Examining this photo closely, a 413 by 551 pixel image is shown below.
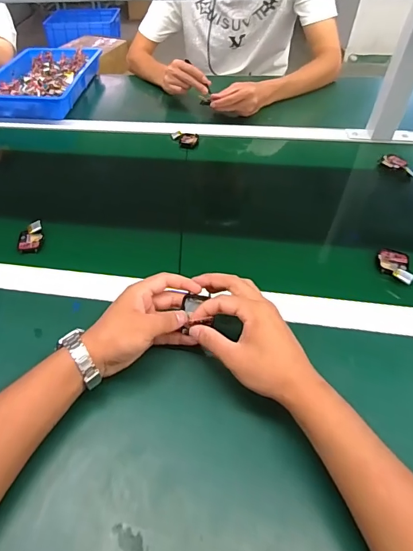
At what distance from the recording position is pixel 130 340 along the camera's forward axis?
0.403m

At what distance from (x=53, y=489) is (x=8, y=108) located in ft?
2.455

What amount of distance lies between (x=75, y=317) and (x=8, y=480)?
0.180 m

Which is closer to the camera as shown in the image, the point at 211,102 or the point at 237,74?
the point at 211,102

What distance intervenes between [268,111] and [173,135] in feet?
0.846

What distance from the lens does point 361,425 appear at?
0.392m

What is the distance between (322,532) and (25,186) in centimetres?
129.3

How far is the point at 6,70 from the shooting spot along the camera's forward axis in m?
0.807

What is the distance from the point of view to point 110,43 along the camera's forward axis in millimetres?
2054

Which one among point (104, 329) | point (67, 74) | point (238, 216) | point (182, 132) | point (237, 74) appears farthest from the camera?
point (238, 216)

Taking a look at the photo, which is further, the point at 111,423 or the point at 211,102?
the point at 211,102

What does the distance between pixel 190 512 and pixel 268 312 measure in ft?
0.610

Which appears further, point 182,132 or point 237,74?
point 237,74

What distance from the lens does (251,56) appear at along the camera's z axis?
0.981 metres

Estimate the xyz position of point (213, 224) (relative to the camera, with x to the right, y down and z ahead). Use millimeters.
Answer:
(13, -187, 1252)

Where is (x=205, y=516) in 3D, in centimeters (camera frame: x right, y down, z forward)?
(-1.0, 19.5, 40.0)

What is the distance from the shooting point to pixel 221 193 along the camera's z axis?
121.7 centimetres

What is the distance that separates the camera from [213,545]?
38.9 cm

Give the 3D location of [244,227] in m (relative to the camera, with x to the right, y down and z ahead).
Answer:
(0.111, -0.178, 1.253)

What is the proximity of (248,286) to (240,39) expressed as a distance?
32.06 inches

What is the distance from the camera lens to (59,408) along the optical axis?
1.286 ft

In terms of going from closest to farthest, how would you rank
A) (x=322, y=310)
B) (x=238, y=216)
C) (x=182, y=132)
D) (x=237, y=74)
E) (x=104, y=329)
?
(x=104, y=329) → (x=322, y=310) → (x=182, y=132) → (x=237, y=74) → (x=238, y=216)

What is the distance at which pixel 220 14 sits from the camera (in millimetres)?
876
